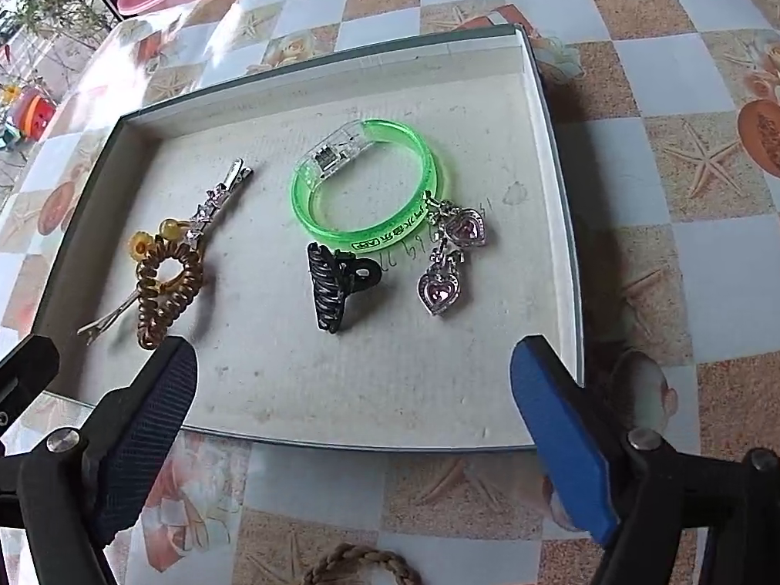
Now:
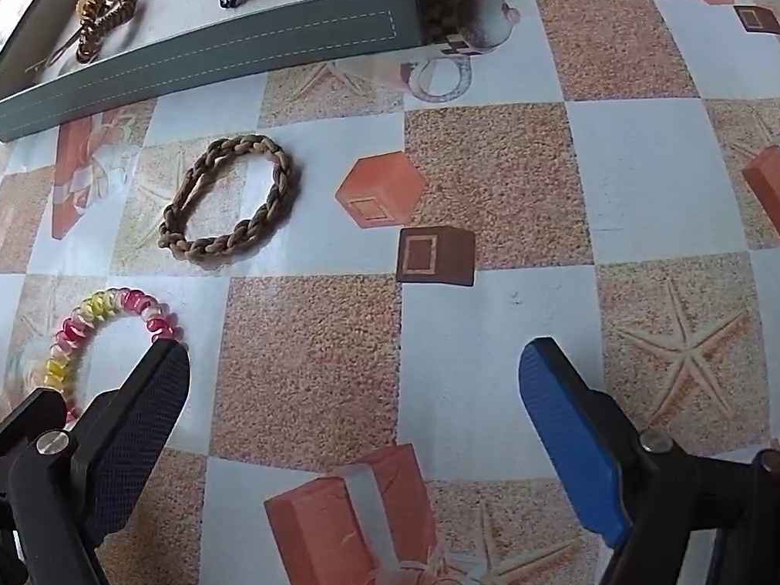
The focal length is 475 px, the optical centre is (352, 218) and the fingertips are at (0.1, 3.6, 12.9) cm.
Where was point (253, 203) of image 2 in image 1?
out of view
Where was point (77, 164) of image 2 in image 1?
[164, 490]
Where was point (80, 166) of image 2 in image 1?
[169, 495]
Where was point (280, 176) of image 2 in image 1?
out of view
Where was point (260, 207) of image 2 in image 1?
out of view
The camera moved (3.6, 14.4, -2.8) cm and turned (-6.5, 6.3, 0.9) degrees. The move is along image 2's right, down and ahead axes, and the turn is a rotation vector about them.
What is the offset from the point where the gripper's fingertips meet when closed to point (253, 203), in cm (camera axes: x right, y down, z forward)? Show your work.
Same point in image 1: out of view, so can't triangulate
Depth ≈ 18.3 cm
Right of the camera = (x − centre x) × depth / focal length = (253 − 352) × 18.3 / 475 = -3.8 cm
Down from the camera = (y − centre y) × depth / focal length = (203 − 218) × 18.3 / 475 = -0.6 cm
From the fingertips = (right, down, depth) − fingertips = (-3.8, -0.6, 18.3) − (0.1, 3.6, 12.9) = (-3.9, -4.2, 5.4) cm
Between the fingers? no
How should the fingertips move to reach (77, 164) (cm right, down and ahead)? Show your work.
Same point in image 1: (164, 490)
Lens distortion: too large to triangulate
Depth ≈ 22.6 cm
Right of the camera ≈ -14.9 cm
Down from the camera ≈ -3.0 cm
From the fingertips = (right, down, depth) − fingertips = (-14.9, -3.0, 22.6) − (0.1, 3.6, 12.9) = (-15.0, -6.6, 9.7) cm
Between the fingers? no
